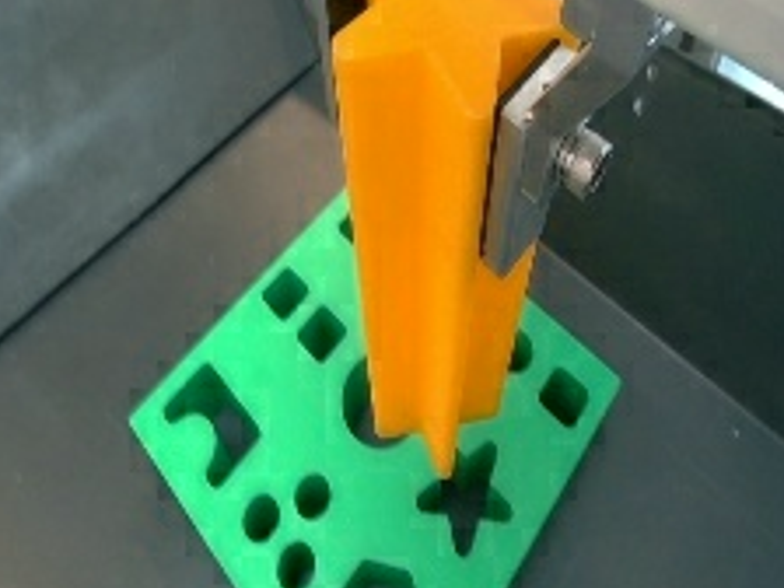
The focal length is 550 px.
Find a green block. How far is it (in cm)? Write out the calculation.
Location: (596, 390)
Endpoints: (173, 368), (520, 564)
Size in pixels = √((520 − 173)² + (564 − 368)²) = 399 px
Physical size ≈ 24.4 cm
Depth = focal length × physical size / size in pixels = 550 × 24.4 / 399 = 33.6 cm
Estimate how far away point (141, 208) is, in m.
0.50
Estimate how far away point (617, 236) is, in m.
0.40
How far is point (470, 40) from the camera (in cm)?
12.1
